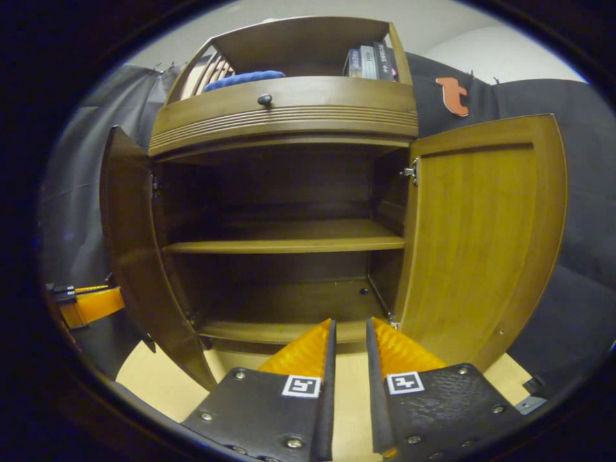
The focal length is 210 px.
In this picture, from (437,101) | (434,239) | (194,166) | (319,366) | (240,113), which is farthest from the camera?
(437,101)

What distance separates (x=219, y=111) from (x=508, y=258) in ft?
1.67

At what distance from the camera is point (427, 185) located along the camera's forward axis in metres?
0.28

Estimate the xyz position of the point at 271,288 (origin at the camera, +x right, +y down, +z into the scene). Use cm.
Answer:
(-14.3, 24.2, 74.2)

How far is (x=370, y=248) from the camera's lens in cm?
37.6

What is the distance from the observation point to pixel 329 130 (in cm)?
31.1

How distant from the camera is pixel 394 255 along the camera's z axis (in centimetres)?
45.6

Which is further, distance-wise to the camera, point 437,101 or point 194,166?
point 437,101

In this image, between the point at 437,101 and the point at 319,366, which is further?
the point at 437,101

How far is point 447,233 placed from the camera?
0.23m

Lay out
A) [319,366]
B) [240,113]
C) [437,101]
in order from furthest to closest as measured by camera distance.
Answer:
[437,101]
[240,113]
[319,366]

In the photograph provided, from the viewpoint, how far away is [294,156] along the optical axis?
65.1cm

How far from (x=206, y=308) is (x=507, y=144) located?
772 mm

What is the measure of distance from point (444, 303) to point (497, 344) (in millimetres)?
121

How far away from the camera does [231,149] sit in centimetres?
36.2

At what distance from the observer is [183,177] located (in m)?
0.47

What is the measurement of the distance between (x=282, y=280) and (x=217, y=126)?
652mm

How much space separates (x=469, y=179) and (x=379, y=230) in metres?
0.31

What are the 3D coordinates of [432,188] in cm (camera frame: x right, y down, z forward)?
(18.5, -7.6, 26.3)

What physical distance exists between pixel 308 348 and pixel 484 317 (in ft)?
0.66

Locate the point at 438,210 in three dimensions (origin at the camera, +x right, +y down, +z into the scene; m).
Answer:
(0.186, -0.036, 0.251)

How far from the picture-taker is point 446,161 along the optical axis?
0.709 feet

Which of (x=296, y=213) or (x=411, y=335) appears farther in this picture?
(x=296, y=213)
